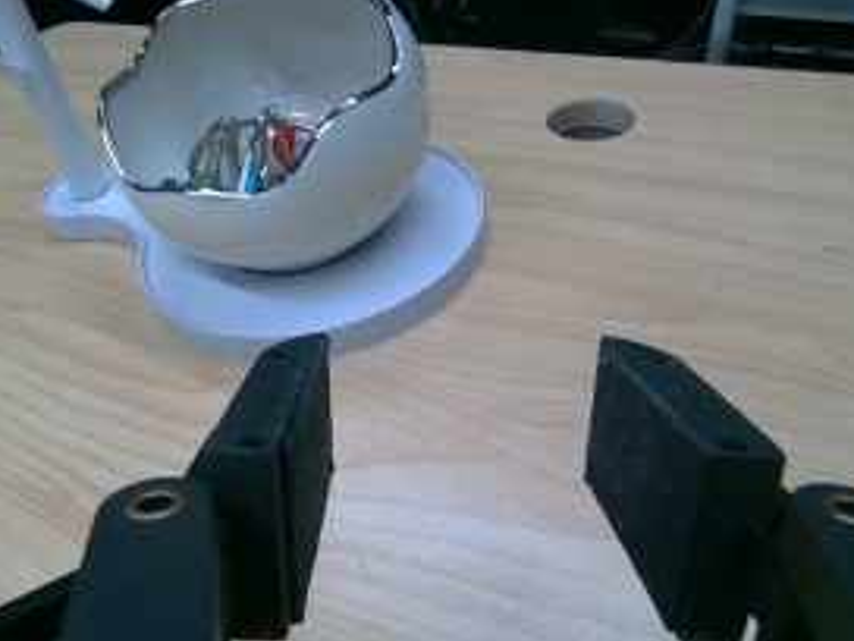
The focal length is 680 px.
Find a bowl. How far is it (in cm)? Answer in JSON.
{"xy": [268, 111], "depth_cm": 32.6}
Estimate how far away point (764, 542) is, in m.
0.073
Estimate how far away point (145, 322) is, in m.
0.314
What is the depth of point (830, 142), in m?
0.343
